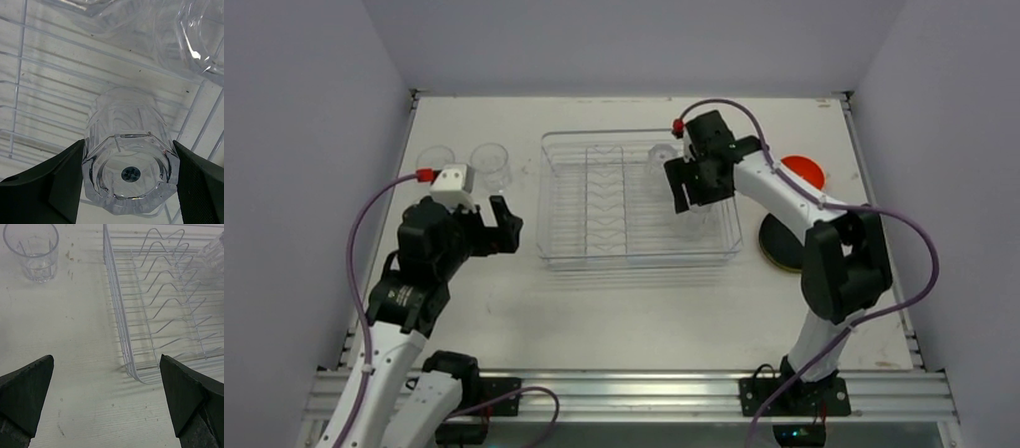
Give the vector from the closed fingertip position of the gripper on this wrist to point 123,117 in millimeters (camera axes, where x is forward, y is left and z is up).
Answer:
(-19, 5, 16)

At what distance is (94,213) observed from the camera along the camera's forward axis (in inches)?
11.78

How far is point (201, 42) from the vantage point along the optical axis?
0.092m

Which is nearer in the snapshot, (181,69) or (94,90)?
(181,69)

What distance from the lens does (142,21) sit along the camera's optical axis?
0.186m

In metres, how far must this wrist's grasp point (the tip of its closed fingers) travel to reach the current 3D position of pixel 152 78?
0.088

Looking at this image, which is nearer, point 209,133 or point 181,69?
point 181,69

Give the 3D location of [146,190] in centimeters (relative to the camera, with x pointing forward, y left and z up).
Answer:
(11.7, -2.2, -5.1)

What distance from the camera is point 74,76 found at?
0.218 meters

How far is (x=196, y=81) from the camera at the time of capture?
20.1cm

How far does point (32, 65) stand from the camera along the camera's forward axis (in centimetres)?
22.0

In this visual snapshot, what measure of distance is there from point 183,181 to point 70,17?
18.6cm

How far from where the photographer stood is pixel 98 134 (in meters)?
0.121

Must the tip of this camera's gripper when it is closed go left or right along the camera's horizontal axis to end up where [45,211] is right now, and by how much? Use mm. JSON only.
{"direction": "left", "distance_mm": 39}

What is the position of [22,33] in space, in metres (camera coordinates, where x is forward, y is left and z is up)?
(0.207, 0.096, 0.085)

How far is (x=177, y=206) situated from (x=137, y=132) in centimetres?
22.9

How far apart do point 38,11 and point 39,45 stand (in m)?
0.033

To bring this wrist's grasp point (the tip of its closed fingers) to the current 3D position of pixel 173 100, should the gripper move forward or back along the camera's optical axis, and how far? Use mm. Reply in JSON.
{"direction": "forward", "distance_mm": 64}

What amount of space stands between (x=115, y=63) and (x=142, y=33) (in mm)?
42

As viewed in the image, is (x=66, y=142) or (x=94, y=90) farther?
(x=66, y=142)

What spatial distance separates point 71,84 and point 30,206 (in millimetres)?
172

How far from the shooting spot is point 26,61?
21.8 centimetres

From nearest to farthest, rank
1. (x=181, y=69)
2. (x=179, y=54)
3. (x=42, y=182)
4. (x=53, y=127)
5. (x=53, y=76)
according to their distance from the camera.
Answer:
(x=42, y=182) → (x=179, y=54) → (x=181, y=69) → (x=53, y=76) → (x=53, y=127)

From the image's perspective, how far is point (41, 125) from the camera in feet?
0.813

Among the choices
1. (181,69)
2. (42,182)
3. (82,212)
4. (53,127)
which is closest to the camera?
(42,182)

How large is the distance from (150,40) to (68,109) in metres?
0.126

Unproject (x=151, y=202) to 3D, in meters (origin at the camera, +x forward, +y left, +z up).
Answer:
(0.117, -0.026, -0.059)
